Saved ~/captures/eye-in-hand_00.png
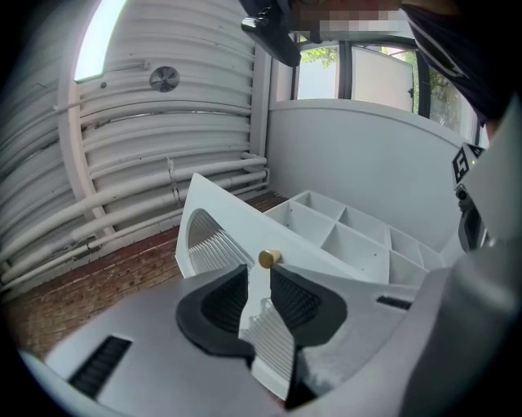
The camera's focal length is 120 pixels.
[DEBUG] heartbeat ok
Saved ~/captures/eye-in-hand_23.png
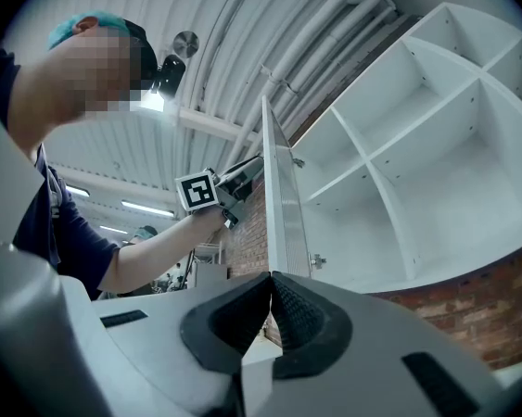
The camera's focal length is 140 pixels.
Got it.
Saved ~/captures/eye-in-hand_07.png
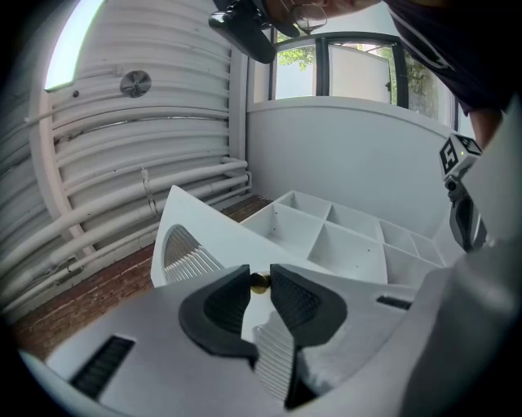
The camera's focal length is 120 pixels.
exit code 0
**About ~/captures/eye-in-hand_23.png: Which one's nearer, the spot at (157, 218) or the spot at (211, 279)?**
The spot at (211, 279)

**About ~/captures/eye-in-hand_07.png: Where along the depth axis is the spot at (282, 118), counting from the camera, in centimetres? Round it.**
104 cm

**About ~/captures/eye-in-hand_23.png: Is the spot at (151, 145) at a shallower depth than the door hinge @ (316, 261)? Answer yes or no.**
No

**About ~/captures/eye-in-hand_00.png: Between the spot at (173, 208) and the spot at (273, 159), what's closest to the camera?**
The spot at (173, 208)

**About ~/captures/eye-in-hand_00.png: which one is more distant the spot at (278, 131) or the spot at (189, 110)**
The spot at (278, 131)

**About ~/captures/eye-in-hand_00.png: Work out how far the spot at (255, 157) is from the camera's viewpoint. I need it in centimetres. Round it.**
140 cm

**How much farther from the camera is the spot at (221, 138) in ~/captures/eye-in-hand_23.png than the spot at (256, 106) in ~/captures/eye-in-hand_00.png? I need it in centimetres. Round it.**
44 cm

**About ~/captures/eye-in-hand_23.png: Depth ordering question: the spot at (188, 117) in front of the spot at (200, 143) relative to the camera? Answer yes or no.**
Yes

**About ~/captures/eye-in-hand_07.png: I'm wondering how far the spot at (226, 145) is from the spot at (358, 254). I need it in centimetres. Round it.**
167 cm

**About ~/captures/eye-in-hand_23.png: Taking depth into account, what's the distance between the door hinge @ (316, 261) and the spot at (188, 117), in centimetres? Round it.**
163 cm

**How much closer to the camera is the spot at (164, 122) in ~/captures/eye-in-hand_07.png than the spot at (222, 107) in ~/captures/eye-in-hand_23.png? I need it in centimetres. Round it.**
47 cm

